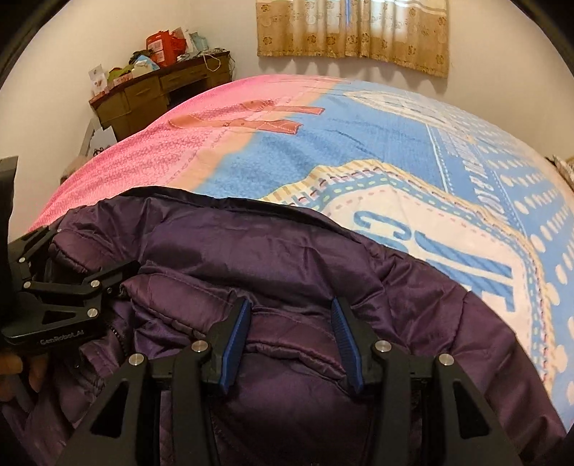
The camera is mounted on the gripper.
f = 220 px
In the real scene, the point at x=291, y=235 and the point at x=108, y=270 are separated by 0.13 m, point to point.
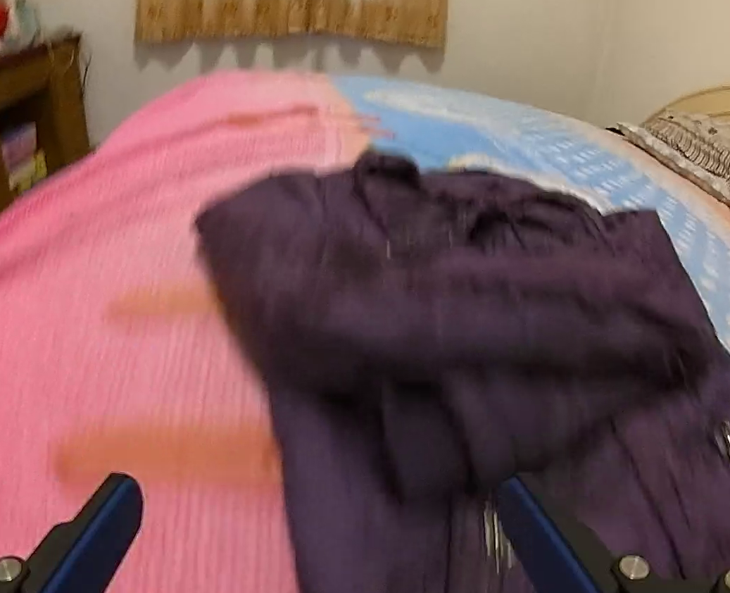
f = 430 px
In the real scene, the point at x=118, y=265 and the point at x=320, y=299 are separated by 0.17 m, point to point.
